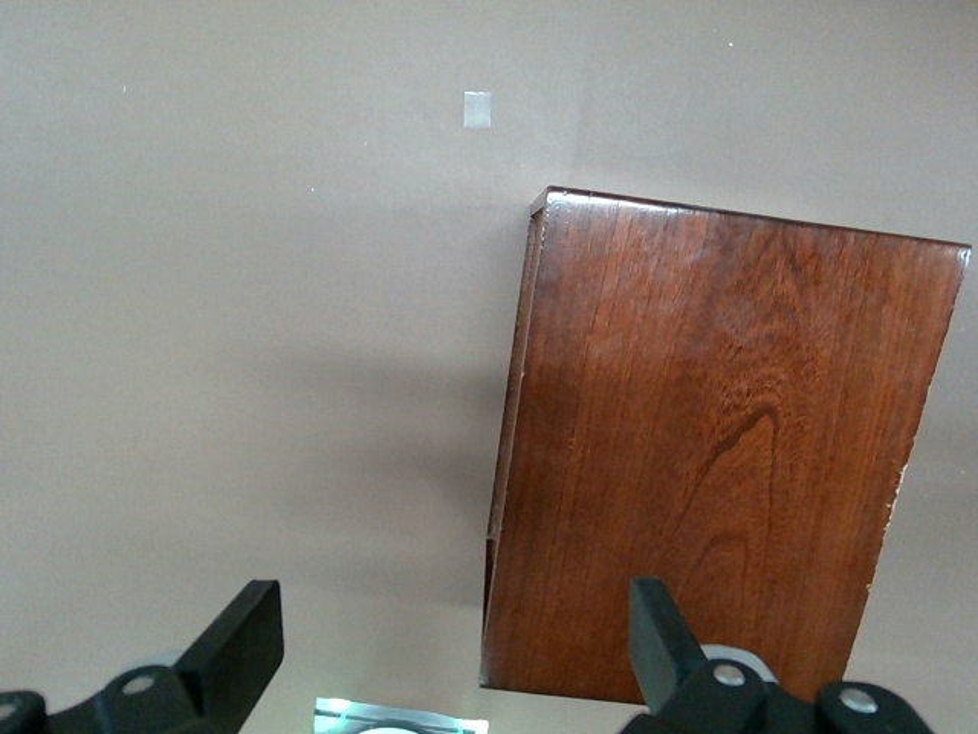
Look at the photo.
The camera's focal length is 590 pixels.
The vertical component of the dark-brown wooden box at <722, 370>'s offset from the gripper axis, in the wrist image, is five centimetres up.
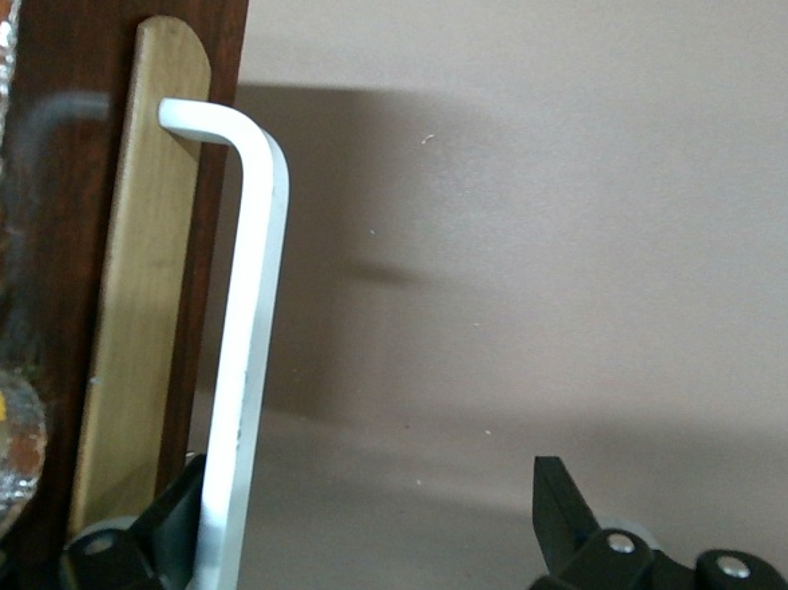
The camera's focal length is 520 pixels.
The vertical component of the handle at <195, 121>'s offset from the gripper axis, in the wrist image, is ten centimetres up.
